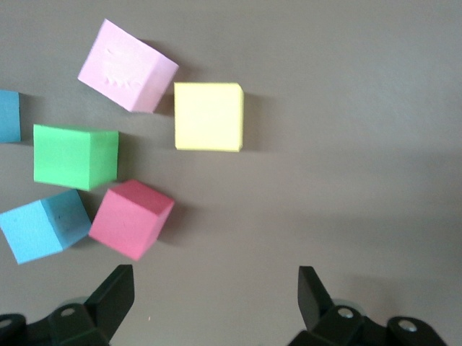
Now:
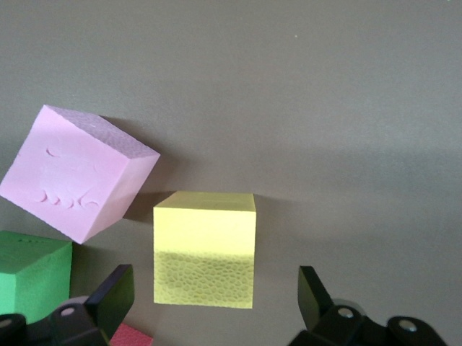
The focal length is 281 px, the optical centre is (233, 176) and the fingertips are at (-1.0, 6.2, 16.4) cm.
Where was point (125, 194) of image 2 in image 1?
[156, 87]
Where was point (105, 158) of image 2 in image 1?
[143, 52]
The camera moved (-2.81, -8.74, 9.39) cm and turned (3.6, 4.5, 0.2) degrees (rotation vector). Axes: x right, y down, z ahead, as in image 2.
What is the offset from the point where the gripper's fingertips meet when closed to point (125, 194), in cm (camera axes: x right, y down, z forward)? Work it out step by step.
Same point in image 1: (156, 87)
Lens distortion: small
Without the rotation = (156, 87) rotated by (-3.6, -4.5, -0.2) degrees = (133, 104)
Parallax in y = 104 - 194 = -90 px
Pixels from centre = 104 - 176 = -72 px
Depth = (focal length × move down - pixels from centre × move ahead) / parallax = (281 × (-8.74) - (-72) × 9.39) / (-90) = (-2455.94 - (-676.08)) / (-90) = -1779.86 / (-90) = 19.8 cm
Right of the camera = (x - centre x) × depth / focal length = (125 - 233) × 19.8 / 281 = -7.6 cm
Down from the camera = (y - centre y) × depth / focal length = (194 - 176) × 19.8 / 281 = 1.3 cm
Offset = (right, down, depth) - fingertips = (-7.6, 1.3, 19.8) - (-1.0, 6.2, 16.4) = (-6.6, -4.9, 3.4) cm
Between the fingers? no
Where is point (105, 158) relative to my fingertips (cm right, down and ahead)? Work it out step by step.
Same point in image 1: (143, 52)
Lens distortion: small
Without the rotation = (143, 52) rotated by (-3.6, -4.5, -0.2) degrees = (120, 70)
Parallax in y = 70 - 158 = -88 px
Pixels from centre = 70 - 176 = -106 px
Depth = (focal length × move down - pixels from centre × move ahead) / parallax = (281 × (-8.74) - (-106) × 9.39) / (-88) = (-2455.94 - (-995.34)) / (-88) = -1460.6 / (-88) = 16.6 cm
Right of the camera = (x - centre x) × depth / focal length = (105 - 233) × 16.6 / 281 = -7.6 cm
Down from the camera = (y - centre y) × depth / focal length = (158 - 176) × 16.6 / 281 = -1.1 cm
Offset = (right, down, depth) - fingertips = (-7.6, -1.1, 16.6) - (-1.0, 6.2, 16.4) = (-6.6, -7.3, 0.2) cm
Between the fingers? no
